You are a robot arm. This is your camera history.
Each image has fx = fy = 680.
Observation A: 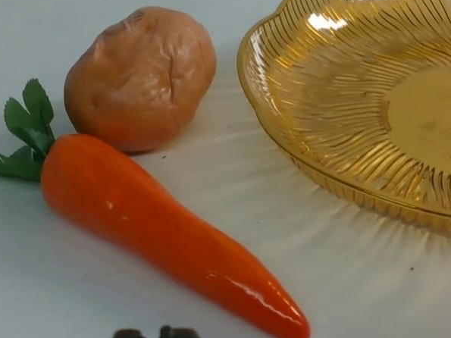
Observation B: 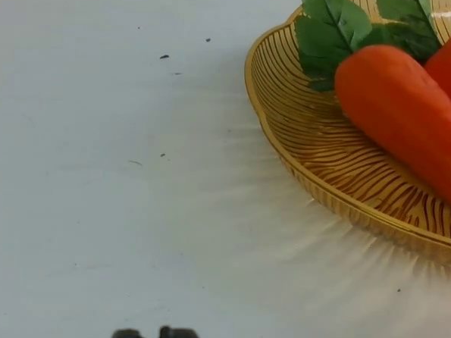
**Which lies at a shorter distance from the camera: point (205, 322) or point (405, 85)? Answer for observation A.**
Point (205, 322) is closest.

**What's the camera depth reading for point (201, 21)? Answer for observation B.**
Approximately 474 millimeters.

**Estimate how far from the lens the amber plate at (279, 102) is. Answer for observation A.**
355 millimeters.

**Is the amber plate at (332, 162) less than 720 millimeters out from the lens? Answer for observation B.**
Yes.

